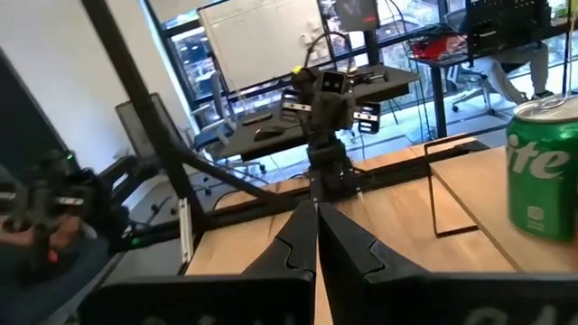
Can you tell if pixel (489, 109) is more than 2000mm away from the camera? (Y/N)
Y

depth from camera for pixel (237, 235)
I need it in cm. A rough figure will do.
72cm

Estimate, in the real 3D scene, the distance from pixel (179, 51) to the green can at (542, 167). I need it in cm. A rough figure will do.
381cm

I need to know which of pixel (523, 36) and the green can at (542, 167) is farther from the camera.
Pixel (523, 36)

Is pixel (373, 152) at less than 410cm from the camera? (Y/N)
Y

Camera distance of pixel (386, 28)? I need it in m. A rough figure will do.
3.20m

